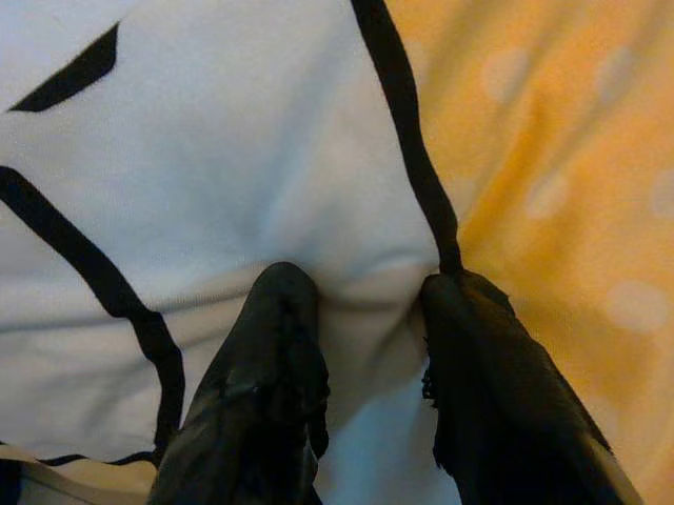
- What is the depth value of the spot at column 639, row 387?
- roughly 9 centimeters
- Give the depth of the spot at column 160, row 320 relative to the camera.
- roughly 10 centimeters
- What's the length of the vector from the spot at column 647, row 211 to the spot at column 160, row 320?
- roughly 11 centimeters
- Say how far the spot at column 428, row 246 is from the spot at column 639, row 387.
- roughly 5 centimeters
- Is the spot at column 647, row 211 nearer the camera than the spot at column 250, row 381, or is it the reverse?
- the spot at column 250, row 381
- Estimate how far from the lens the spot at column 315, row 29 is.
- roughly 8 centimeters
